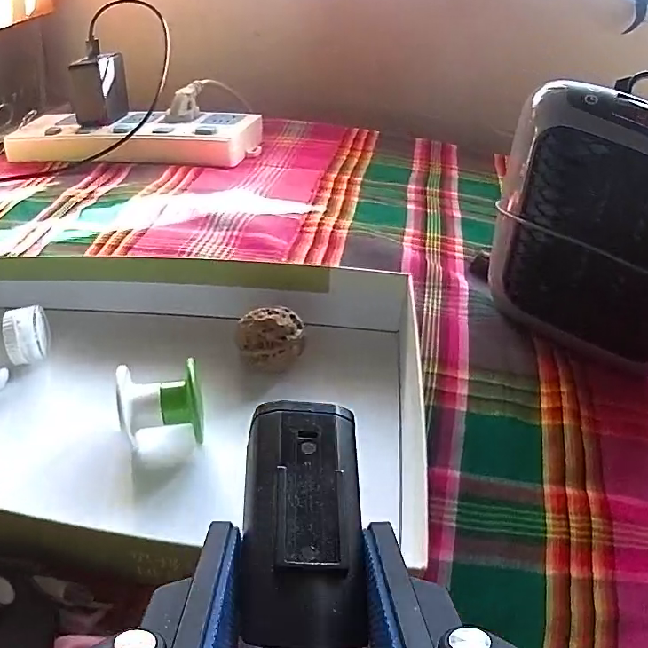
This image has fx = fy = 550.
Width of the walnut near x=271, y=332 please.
I'd put it at 2.8 cm.

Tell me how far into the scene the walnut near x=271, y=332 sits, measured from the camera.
22.6 cm.

